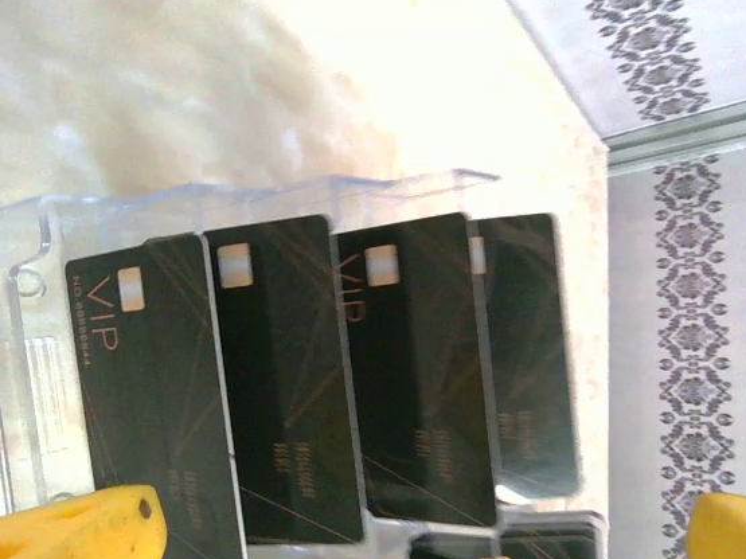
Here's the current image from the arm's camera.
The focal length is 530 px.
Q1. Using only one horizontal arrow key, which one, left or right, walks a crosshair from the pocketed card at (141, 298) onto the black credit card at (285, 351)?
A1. right

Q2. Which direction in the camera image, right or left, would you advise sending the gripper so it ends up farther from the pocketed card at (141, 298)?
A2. right

